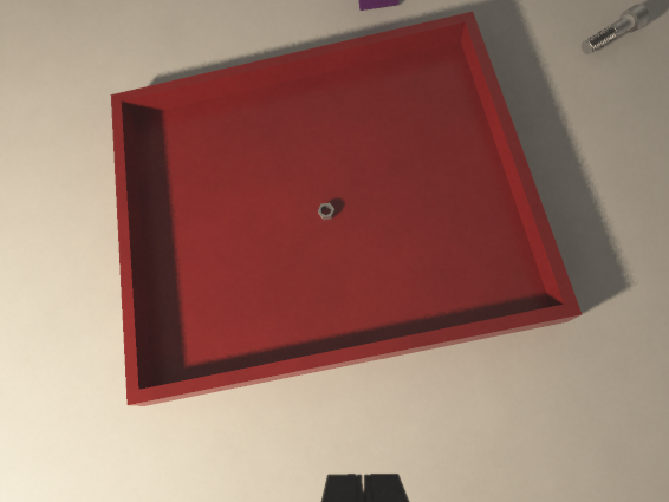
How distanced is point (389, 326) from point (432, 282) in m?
0.04

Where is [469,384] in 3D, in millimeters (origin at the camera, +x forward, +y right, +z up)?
(289, 79, -78)

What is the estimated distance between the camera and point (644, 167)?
32.3 centimetres

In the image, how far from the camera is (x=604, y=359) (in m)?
0.29

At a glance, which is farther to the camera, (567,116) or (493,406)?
(567,116)

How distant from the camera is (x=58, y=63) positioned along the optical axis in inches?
15.56

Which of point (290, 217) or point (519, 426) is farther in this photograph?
point (290, 217)

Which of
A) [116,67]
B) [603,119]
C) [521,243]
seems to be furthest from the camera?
[116,67]

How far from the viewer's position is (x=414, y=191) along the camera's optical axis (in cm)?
32.8

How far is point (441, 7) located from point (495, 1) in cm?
4.0

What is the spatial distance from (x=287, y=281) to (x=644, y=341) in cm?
21.3

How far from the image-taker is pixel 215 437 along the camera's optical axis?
0.29 meters

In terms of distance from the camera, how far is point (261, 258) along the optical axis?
1.058ft

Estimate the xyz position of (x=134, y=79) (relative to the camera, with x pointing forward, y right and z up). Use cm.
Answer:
(38.3, -15.5, 13.3)

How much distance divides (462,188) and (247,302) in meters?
0.16

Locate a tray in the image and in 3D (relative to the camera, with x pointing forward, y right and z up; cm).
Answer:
[297, 273], at (31.7, -2.4, -1.5)

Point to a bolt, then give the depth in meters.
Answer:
[617, 28], 0.344 meters

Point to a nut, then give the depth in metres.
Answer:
(324,207), 0.328 metres

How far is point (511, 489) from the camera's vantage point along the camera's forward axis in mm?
270

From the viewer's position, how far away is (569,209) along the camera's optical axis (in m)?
0.32
